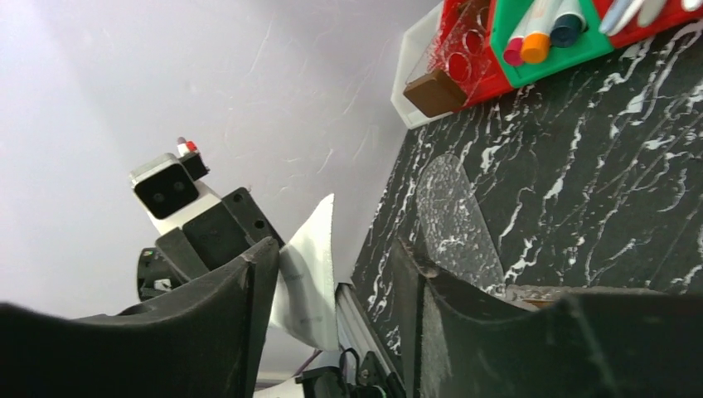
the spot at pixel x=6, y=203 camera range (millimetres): 573
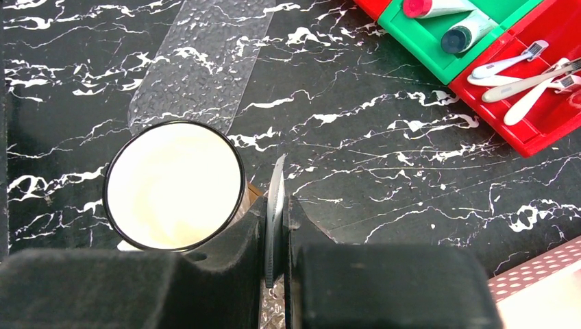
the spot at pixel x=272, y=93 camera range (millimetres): 359
